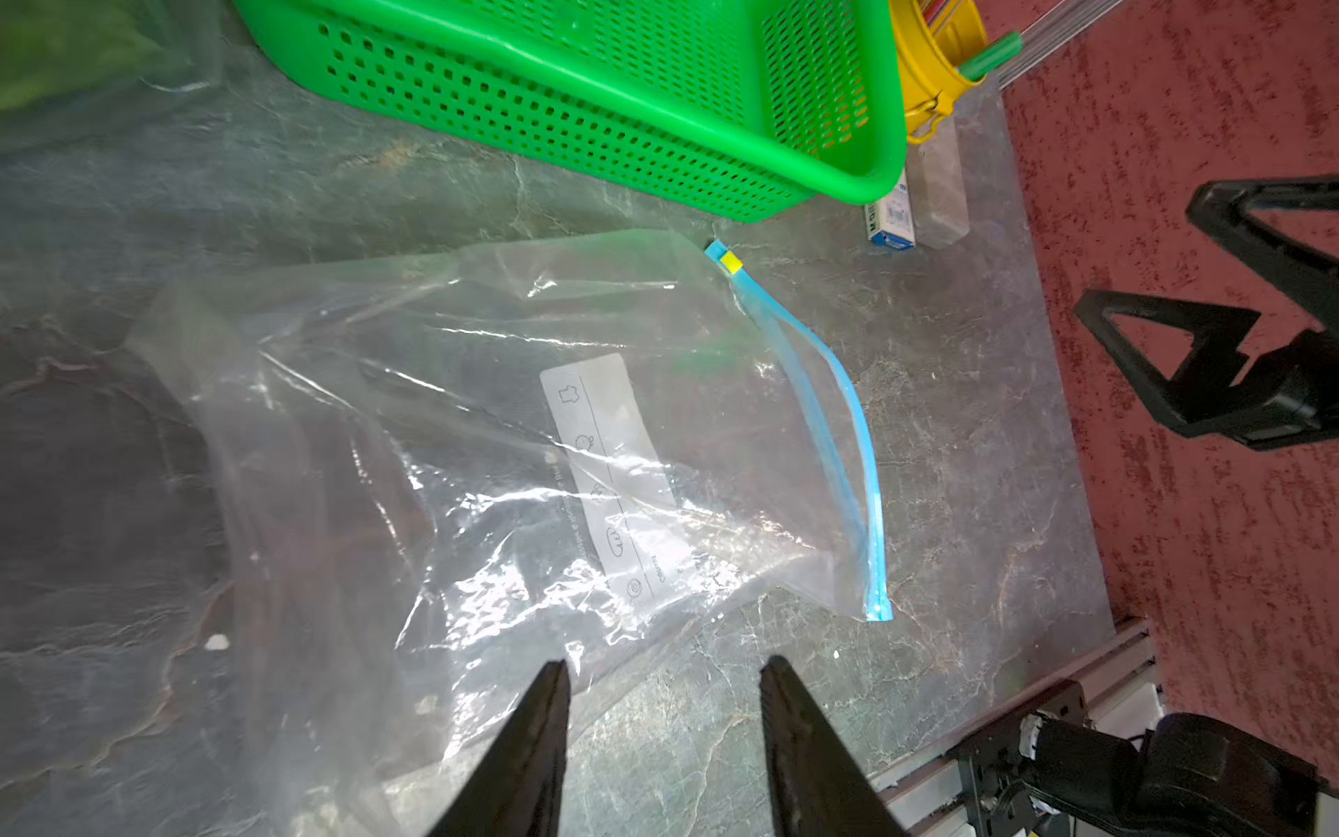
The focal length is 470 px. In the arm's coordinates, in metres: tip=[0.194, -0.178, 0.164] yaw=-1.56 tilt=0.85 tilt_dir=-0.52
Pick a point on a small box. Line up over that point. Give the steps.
Small box: pixel (890, 228)
Where the gripper would land: (503, 597)
Error right in the image: about 0.311 m
Error up in the image: about 0.278 m
Image right, in the arm's axes = (cos(yaw), sin(yaw)) = (cos(-1.56), sin(-1.56)) = (0.011, -1.000)
Image up, in the arm's axes = (-sin(yaw), cos(yaw)) = (1.000, 0.011)
Move = error right * image right + error up * image up = 0.311 * (0.011, -1.000) + 0.278 * (1.000, 0.011) = (0.281, -0.308) m
New position = tip + move = (0.194, -0.178) + (0.281, -0.308) = (0.475, -0.486) m
Length of the move = sqrt(0.281^2 + (-0.308)^2) = 0.417 m
Lined up already (within 0.02 m)? 0.417 >= 0.02, so no
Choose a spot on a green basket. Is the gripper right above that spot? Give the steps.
Green basket: pixel (690, 137)
Where the gripper would land: (503, 597)
Error right in the image: about 0.049 m
Error up in the image: about 0.192 m
Image right, in the arm's axes = (cos(yaw), sin(yaw)) = (cos(-1.56), sin(-1.56)) = (0.011, -1.000)
Image up, in the arm's axes = (-sin(yaw), cos(yaw)) = (1.000, 0.011)
Move = error right * image right + error up * image up = 0.049 * (0.011, -1.000) + 0.192 * (1.000, 0.011) = (0.193, -0.047) m
New position = tip + move = (0.194, -0.178) + (0.193, -0.047) = (0.387, -0.225) m
Length of the move = sqrt(0.193^2 + (-0.047)^2) = 0.199 m
Lined up (within 0.02 m)? 0.199 >= 0.02, so no
